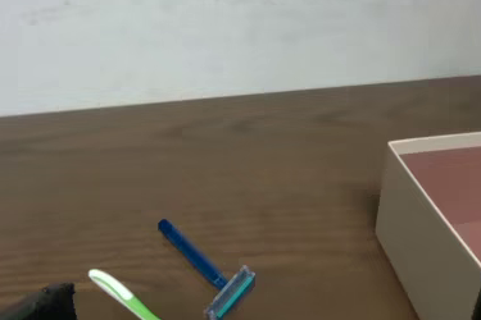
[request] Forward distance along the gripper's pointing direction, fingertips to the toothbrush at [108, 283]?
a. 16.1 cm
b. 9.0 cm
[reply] a.
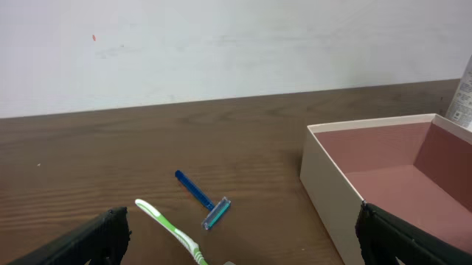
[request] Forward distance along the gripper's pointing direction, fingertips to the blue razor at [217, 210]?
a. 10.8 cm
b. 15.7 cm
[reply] b.
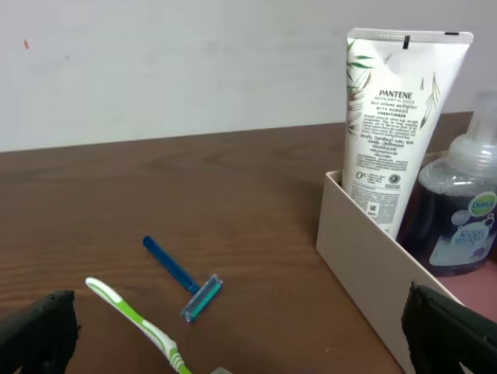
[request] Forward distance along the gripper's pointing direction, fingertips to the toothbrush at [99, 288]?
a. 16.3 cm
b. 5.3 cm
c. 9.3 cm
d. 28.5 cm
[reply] a.
